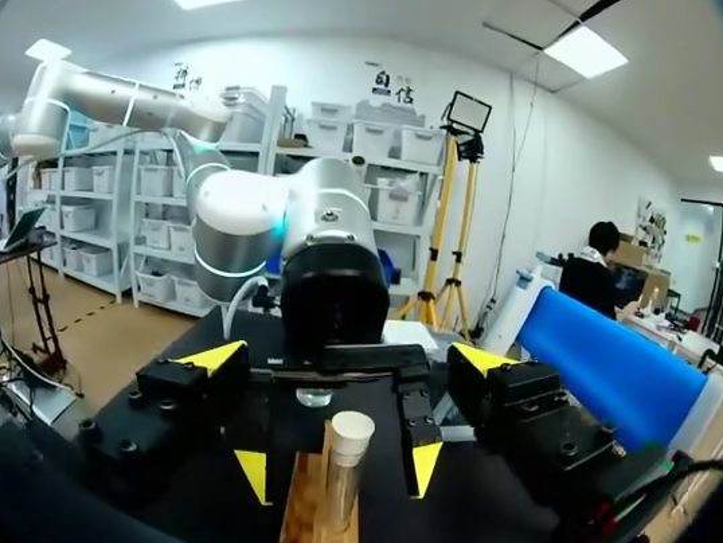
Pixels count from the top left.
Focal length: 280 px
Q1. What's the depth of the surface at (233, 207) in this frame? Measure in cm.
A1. 26.1

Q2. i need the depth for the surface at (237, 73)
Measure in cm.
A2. 193.8

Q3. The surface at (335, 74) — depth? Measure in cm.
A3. 200.3

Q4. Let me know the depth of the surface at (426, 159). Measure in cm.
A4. 172.8

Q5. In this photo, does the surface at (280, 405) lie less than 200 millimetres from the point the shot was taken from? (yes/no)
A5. no

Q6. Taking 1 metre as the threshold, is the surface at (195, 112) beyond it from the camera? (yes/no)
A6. no

